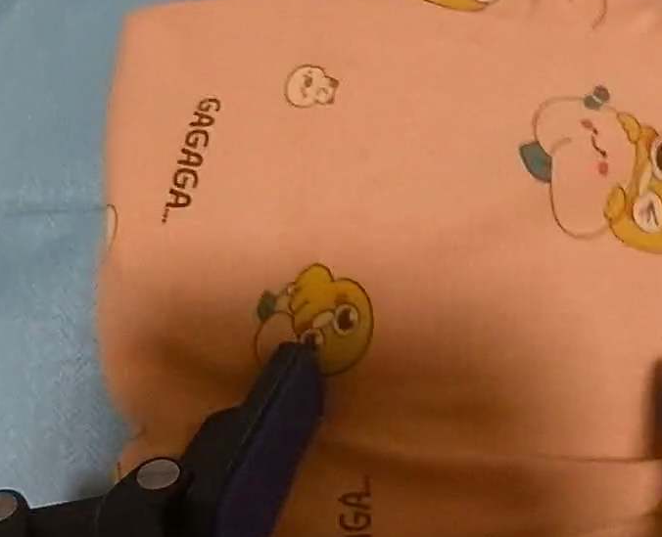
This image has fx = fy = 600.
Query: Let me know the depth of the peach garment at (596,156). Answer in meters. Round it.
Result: Approx. 0.13 meters
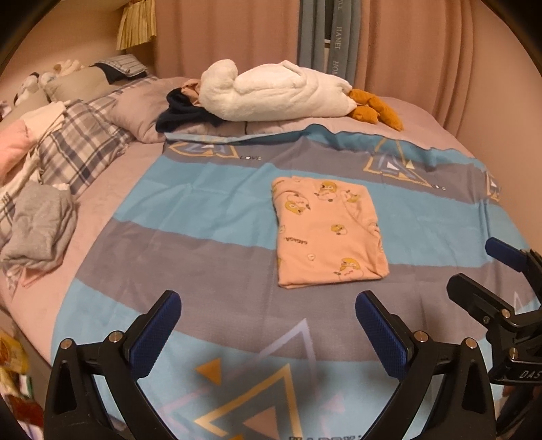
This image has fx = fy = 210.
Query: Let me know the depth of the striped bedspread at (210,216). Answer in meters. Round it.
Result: Approx. 0.38 meters
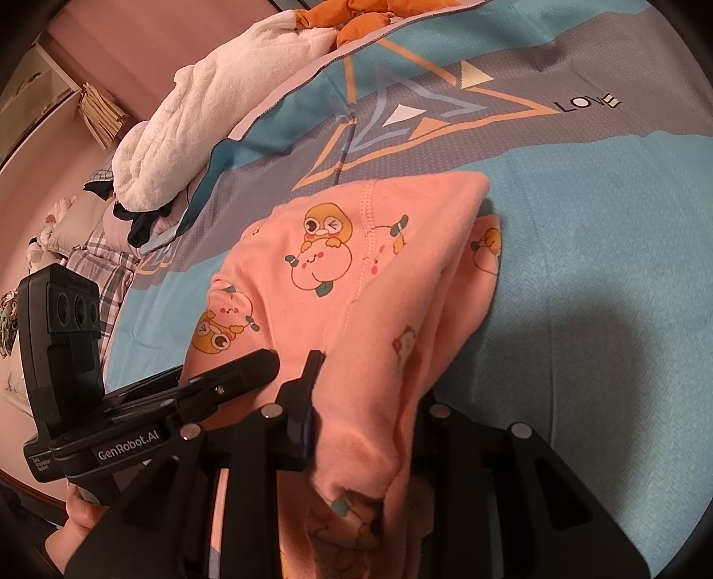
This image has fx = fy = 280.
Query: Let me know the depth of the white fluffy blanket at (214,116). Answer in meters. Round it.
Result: Approx. 0.32 meters
